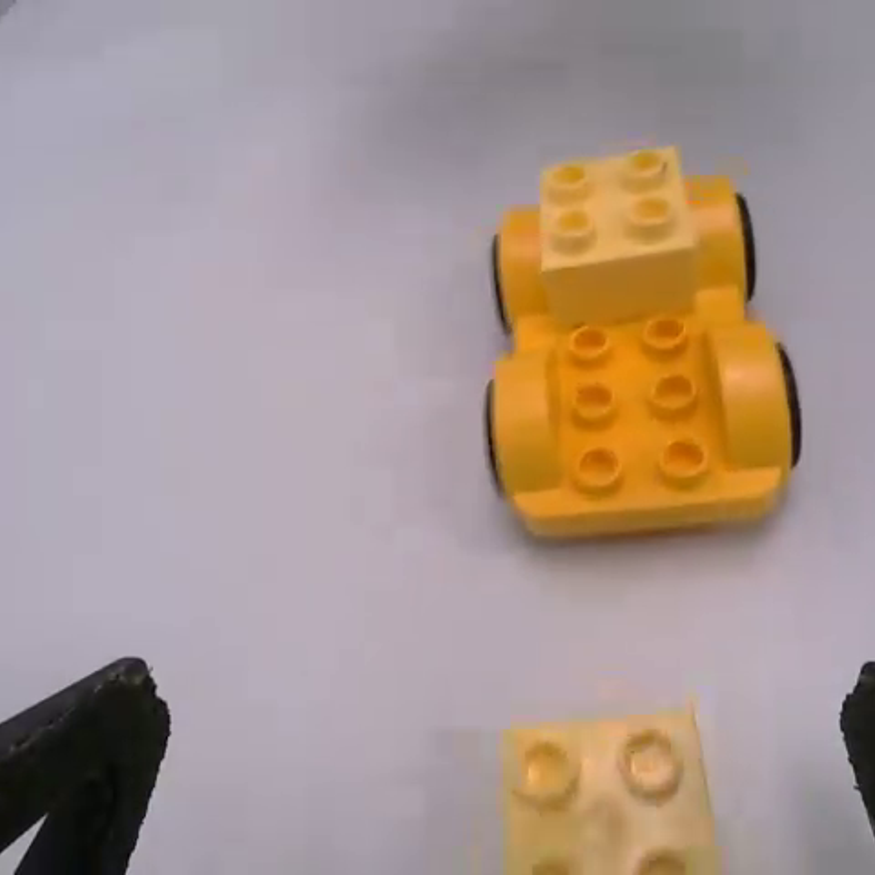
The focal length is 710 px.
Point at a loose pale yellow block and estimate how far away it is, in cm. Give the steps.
Pixel: (600, 802)
Endpoints: (504, 794), (708, 791)
Span in pixels = √((708 - 504)² + (794 - 791)²) = 204 px
Real span ≈ 3.1 cm
Distance = focal length · real span / span in pixels = 710 · 3.1 / 204 = 10.8 cm
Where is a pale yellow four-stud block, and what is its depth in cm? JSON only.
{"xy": [622, 272], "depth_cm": 14.8}
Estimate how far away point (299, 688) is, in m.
0.15
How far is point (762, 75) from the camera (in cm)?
23.3
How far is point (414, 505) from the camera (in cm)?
16.9
